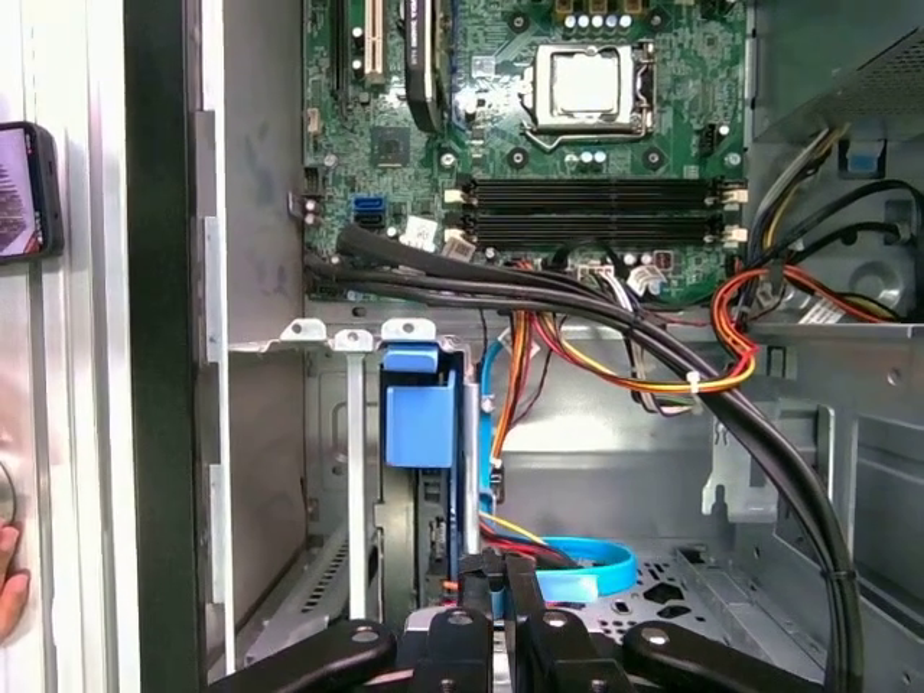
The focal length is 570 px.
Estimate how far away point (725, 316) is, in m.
0.285
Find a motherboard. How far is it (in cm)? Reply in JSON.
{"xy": [482, 130], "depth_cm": 31.7}
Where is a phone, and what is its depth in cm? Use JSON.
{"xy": [31, 198], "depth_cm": 33.0}
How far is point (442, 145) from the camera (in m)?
0.319
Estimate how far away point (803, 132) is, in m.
0.307
